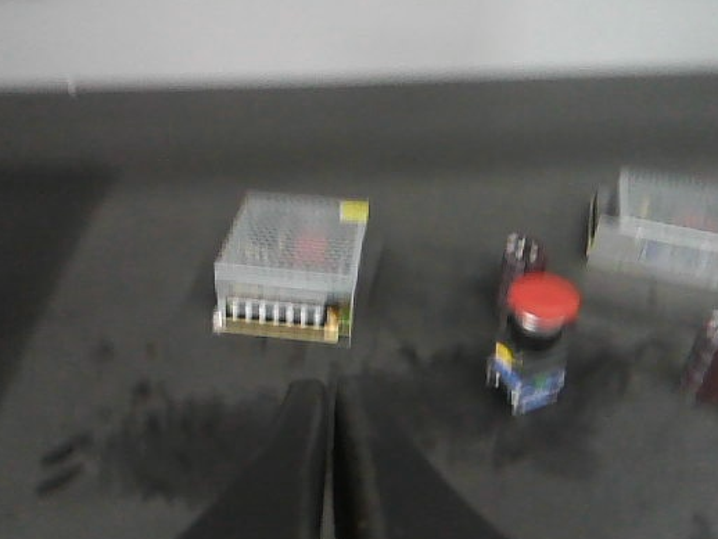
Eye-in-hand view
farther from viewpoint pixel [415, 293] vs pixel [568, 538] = pixel [415, 293]
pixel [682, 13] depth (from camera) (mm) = 965
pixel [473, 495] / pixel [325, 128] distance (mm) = 497
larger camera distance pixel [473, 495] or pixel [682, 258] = pixel [682, 258]
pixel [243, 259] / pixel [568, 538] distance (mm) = 261
